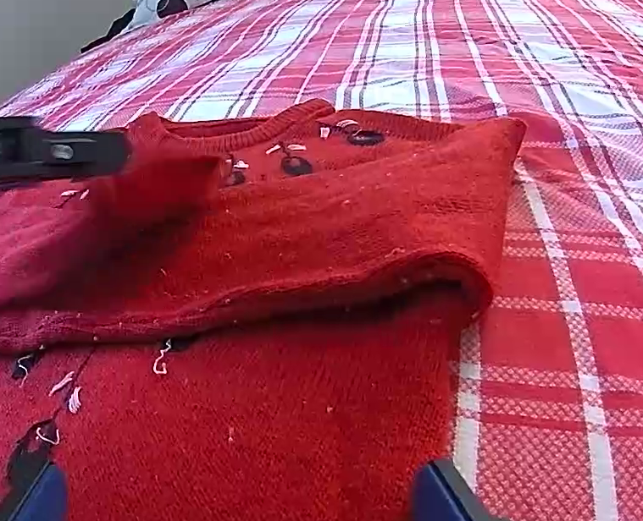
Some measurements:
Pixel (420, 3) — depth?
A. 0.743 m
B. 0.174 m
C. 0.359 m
A
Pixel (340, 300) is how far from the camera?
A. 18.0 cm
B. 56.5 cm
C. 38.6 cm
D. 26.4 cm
A
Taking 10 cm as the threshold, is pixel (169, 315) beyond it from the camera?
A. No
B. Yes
B
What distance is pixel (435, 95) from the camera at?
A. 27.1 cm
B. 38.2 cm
B
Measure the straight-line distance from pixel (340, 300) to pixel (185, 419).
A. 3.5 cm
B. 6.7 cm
B
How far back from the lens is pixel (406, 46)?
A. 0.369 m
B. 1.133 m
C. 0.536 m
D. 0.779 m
C
